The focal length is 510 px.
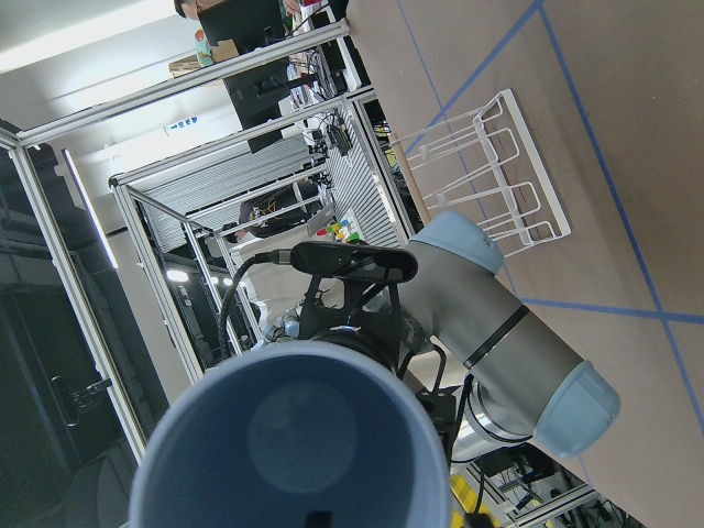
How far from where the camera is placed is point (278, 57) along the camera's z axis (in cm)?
133.7

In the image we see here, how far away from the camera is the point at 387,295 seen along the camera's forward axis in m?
0.376

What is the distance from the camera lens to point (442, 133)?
103.9cm

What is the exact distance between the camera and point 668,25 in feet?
1.441

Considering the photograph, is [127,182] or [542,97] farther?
[127,182]

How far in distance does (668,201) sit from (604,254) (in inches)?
6.02

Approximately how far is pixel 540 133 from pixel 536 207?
0.133 meters

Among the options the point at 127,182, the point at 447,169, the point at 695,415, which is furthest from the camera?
the point at 127,182

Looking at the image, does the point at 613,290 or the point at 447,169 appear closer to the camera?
the point at 613,290

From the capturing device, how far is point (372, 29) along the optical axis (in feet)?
3.934

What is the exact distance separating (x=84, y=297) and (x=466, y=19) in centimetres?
110.5

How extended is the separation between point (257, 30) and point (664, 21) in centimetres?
192.8

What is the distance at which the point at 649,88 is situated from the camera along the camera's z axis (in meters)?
0.487

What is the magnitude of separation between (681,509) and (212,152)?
182.2 cm

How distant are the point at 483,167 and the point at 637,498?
0.607 m

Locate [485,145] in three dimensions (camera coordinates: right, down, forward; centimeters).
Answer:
(22.7, -19.9, 86.5)

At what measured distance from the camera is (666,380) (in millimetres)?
643

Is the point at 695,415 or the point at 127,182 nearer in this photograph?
the point at 695,415

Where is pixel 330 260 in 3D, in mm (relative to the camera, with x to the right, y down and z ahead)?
(-15, -1, 340)

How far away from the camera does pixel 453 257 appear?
0.433 meters

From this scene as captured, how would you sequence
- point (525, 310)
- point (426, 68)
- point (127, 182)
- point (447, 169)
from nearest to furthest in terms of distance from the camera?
point (525, 310), point (426, 68), point (447, 169), point (127, 182)

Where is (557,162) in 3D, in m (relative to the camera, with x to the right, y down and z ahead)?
(0.277, -0.135, 0.687)

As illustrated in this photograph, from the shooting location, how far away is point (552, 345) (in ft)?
1.321
